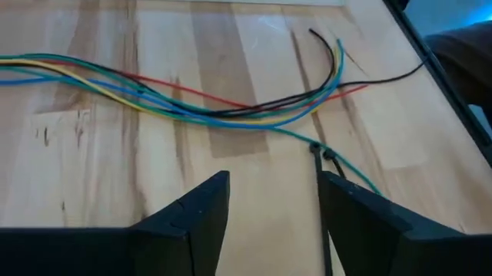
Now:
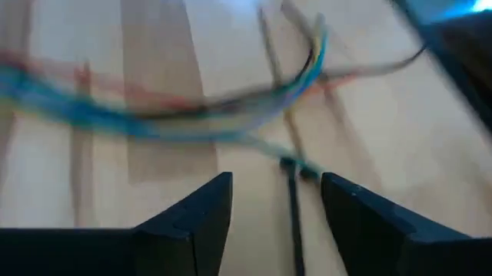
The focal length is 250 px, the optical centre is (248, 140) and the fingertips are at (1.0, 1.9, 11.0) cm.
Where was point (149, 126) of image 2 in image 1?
[219, 120]
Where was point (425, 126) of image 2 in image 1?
[418, 123]
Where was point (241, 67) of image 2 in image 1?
[281, 79]
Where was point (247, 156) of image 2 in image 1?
[287, 141]
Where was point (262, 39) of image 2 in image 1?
[296, 58]
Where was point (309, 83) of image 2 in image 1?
[330, 90]
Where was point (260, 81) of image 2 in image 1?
[295, 90]
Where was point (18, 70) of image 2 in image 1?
[134, 81]
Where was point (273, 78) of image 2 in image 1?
[304, 87]
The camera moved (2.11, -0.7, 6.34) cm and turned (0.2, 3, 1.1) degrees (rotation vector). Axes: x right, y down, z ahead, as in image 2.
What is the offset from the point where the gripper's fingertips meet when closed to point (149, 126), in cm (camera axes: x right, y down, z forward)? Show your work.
Match in image 1: (219, 120)
Lens distortion: small
Without the rotation = (219, 120) rotated by (-0.2, -3, -1.1) degrees = (205, 121)
Disparity in x = 205 - 149 = 56 px
Pixels from centre = 205 - 248 = -43 px
Depth = (focal length × move right - pixels from centre × move ahead) / disparity = (250 × 2.11 - (-43) × 6.34) / 56 = (527.5 - (-272.62)) / 56 = 800.12 / 56 = 14.3 cm
Right of the camera = (x - centre x) × depth / focal length = (149 - 248) × 14.3 / 250 = -5.7 cm
Down from the camera = (y - centre y) × depth / focal length = (126 - 140) × 14.3 / 250 = -0.8 cm
From the fingertips = (right, down, depth) - fingertips = (-5.7, -0.8, 14.3) - (1.0, 1.9, 11.0) = (-6.7, -2.7, 3.3) cm
Would the fingertips close on that exact spot? no
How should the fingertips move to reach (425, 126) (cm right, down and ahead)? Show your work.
Match in image 1: (418, 123)
Lens distortion: small
Without the rotation = (418, 123) rotated by (-0.2, -3, -1.1) degrees = (399, 121)
Disparity in x = 399 - 425 = -26 px
Pixels from centre = 399 - 248 = 151 px
Depth = (focal length × move right - pixels from centre × move ahead) / disparity = (250 × 2.11 - 151 × 6.34) / (-26) = (527.5 - 957.34) / (-26) = -429.84 / (-26) = 16.5 cm
Right of the camera = (x - centre x) × depth / focal length = (425 - 248) × 16.5 / 250 = 11.7 cm
Down from the camera = (y - centre y) × depth / focal length = (126 - 140) × 16.5 / 250 = -0.9 cm
From the fingertips = (right, down, depth) - fingertips = (11.7, -0.9, 16.5) - (1.0, 1.9, 11.0) = (10.7, -2.8, 5.5) cm
Would the fingertips close on that exact spot? no
